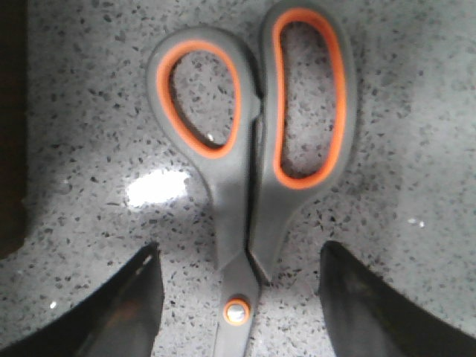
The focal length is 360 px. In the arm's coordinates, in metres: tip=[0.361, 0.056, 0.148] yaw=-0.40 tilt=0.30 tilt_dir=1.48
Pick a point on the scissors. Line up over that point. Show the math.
Scissors: pixel (250, 221)
Where the gripper would land: (248, 246)
Gap right in the image ≈ 0.000 m
Gap up in the image ≈ 0.010 m
Image right, in the arm's axes = (cos(yaw), sin(yaw)) = (cos(-0.40), sin(-0.40)) = (0.921, -0.389)
Image up, in the arm's axes = (-sin(yaw), cos(yaw)) = (0.389, 0.921)
Move = gap right · image right + gap up · image up = 0.000 · (0.921, -0.389) + 0.010 · (0.389, 0.921) = (0.004, 0.009) m
New position = tip + move = (0.361, 0.056) + (0.004, 0.009) = (0.365, 0.065) m
Distance to move = √(0.004² + 0.009²) = 0.010 m
Lined up before moving (within 0.02 m)? 0.010 < 0.02, so yes
